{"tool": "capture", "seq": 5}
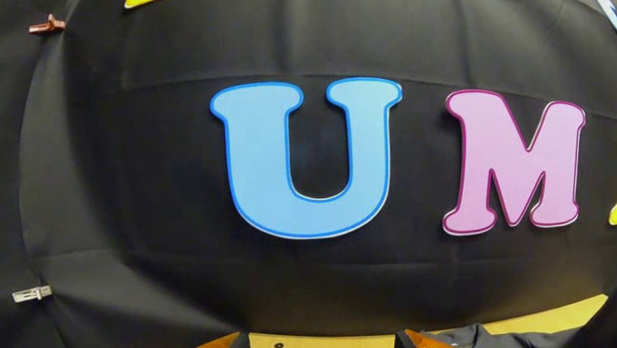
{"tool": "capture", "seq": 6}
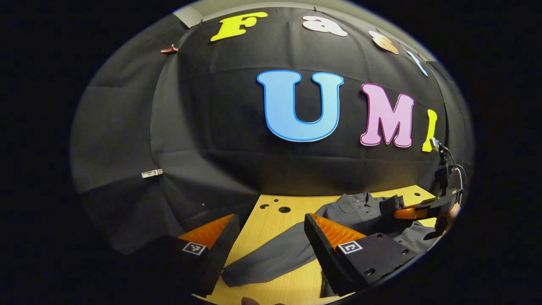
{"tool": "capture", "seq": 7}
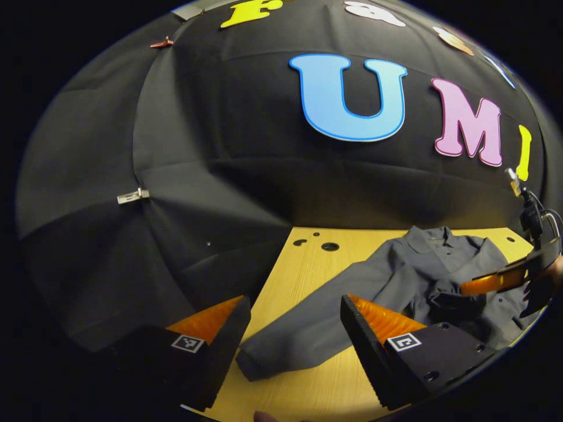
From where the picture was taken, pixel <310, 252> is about 521 mm away.
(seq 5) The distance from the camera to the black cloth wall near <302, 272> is 573 mm.
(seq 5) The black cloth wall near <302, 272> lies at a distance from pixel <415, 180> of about 304 mm.
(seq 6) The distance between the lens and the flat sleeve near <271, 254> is 309 mm.
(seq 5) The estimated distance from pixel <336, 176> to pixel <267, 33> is 341 mm.
